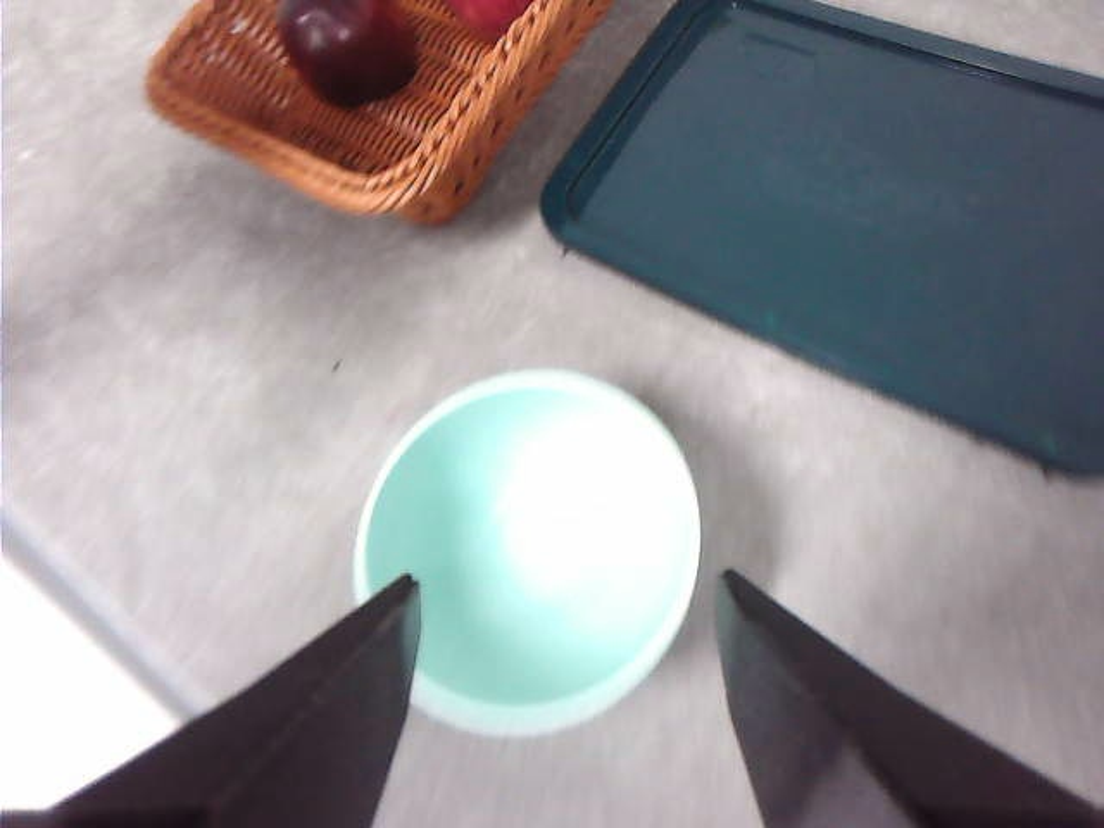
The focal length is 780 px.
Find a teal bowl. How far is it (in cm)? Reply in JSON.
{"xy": [530, 547], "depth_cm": 31.7}
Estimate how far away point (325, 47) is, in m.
0.379
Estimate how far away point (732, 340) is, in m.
0.324
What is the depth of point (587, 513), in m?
0.315
